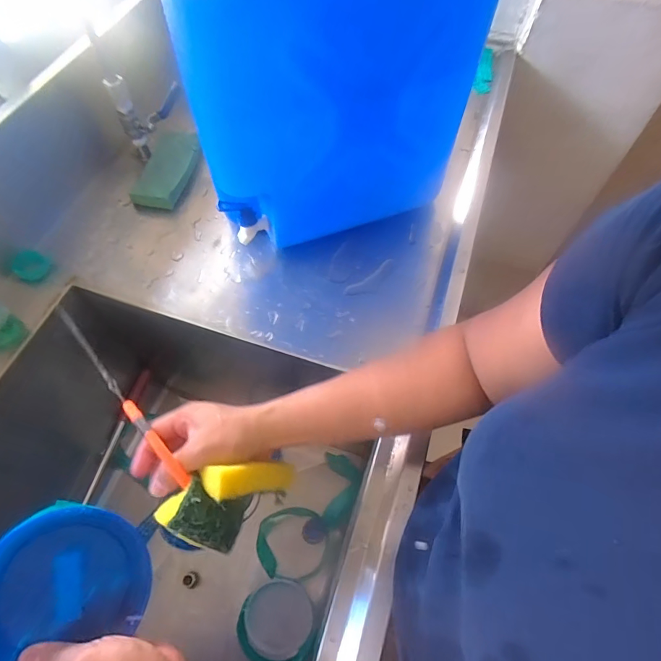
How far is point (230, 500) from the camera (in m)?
0.351
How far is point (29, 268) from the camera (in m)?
0.577
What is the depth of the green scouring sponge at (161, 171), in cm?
68.1
